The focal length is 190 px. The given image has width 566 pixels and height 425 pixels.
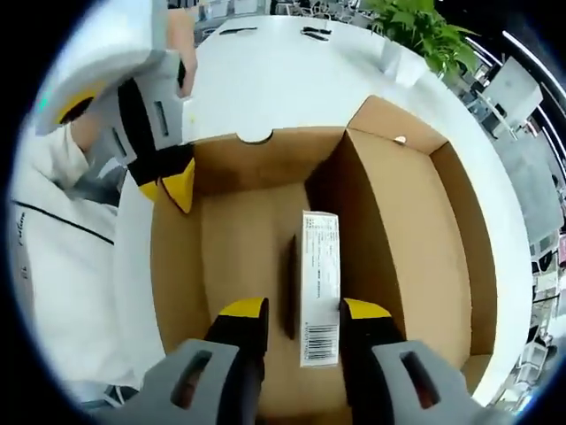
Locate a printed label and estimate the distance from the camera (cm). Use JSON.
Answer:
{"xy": [319, 283], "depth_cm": 12.0}

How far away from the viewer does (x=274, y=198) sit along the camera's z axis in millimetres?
209

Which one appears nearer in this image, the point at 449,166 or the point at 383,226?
the point at 383,226

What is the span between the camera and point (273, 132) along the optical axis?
0.132 metres

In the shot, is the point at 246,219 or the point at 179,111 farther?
the point at 246,219

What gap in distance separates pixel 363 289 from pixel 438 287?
0.230 feet

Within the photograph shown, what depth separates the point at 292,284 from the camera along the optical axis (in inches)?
6.88

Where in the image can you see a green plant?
[415,23]

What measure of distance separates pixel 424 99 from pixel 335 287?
609 millimetres

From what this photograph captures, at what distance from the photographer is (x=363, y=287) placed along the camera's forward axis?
0.140 meters

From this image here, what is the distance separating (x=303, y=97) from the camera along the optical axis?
0.949ft

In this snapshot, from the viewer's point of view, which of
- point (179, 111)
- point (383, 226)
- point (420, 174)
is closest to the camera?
point (179, 111)

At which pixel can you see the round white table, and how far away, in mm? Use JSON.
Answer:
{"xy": [283, 71], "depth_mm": 325}

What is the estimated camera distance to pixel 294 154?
0.524 feet

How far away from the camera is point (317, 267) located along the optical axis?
0.124m

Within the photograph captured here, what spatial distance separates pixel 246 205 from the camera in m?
0.201

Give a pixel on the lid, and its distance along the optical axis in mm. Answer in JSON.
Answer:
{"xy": [416, 221], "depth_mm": 133}

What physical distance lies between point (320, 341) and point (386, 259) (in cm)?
7.1

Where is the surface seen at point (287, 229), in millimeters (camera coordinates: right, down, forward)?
(-11, 15, 198)

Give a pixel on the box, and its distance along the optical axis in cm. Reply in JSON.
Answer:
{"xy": [398, 230], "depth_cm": 11.9}

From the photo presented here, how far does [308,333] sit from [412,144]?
21.7 centimetres

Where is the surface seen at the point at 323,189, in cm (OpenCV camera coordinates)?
(2.8, -2.9, 20.4)
